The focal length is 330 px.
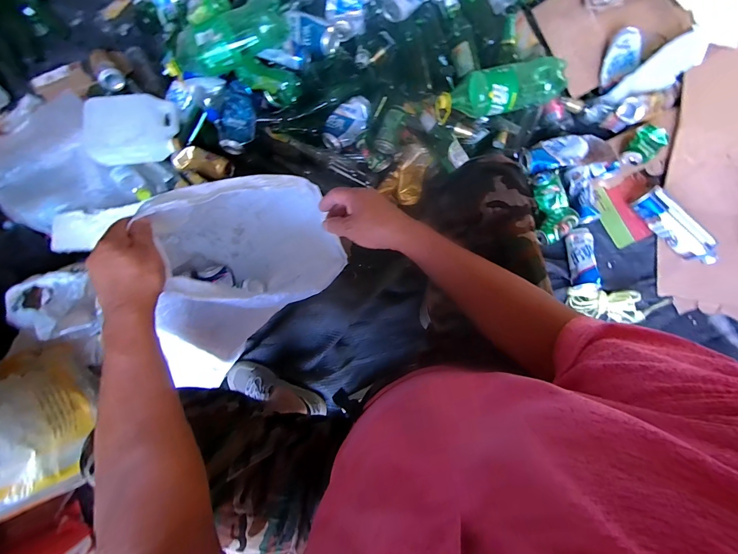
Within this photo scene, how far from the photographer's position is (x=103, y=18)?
1062 mm

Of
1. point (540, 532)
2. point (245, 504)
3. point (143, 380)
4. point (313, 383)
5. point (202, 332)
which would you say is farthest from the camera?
point (313, 383)

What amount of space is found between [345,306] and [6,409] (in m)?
0.705

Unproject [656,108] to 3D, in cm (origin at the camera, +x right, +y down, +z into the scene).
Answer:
(78.6, -45.9, 90.4)

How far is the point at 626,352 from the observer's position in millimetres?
312

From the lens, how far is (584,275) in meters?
0.881

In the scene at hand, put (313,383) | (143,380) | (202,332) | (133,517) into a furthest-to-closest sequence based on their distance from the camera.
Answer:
1. (313,383)
2. (202,332)
3. (143,380)
4. (133,517)

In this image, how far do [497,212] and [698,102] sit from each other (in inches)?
37.82

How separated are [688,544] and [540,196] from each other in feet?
2.830

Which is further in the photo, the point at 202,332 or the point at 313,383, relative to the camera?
the point at 313,383

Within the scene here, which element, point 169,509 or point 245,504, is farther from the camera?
point 245,504

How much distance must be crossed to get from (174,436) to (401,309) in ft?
2.102

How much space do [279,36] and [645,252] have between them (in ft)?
3.809

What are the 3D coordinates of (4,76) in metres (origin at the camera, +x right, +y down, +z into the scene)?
(-1.135, -0.625, 1.031)

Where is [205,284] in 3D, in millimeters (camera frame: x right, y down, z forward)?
(-245, 12, 498)

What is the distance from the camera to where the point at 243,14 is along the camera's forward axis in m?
0.825

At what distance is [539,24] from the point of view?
2.875 ft

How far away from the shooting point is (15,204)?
91.5 centimetres

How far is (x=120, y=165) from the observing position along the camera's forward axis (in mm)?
877

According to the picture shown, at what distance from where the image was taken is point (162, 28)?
984mm

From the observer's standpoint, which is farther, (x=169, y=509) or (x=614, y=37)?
(x=614, y=37)

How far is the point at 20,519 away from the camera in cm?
72.8

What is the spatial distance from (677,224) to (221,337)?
115.1cm
